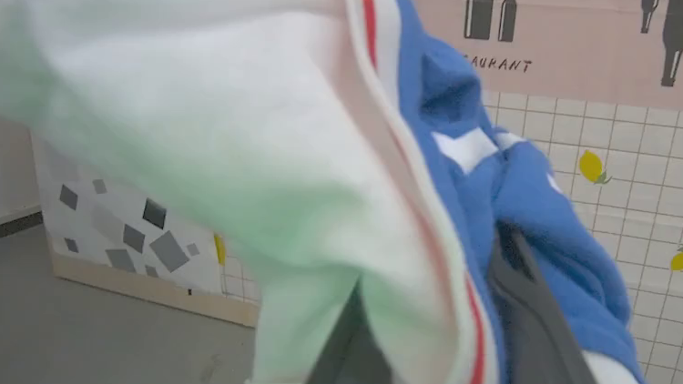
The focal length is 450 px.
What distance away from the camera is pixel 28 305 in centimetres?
120.1

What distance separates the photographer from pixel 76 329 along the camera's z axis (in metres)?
1.103

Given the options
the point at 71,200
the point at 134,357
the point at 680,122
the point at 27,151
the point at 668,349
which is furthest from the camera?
the point at 27,151

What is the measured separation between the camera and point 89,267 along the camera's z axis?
124.1cm

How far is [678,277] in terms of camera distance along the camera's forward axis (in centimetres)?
64.6

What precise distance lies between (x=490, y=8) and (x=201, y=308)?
0.898 metres

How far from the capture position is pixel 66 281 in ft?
4.247

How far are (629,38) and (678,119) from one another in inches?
5.67

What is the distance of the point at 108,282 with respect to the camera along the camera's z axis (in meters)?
1.227

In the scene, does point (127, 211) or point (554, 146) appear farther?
point (127, 211)

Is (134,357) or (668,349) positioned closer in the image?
(668,349)

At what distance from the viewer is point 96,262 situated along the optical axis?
122.4 cm

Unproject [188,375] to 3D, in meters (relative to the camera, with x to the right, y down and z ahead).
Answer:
(-0.295, 0.360, 0.952)

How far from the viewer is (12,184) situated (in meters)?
1.543

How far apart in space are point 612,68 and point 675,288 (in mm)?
379

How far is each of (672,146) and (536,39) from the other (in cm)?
26.8

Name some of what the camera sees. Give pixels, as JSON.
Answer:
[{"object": "garment", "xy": [214, 128]}]

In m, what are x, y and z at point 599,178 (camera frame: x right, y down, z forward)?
(0.413, -0.021, 0.662)
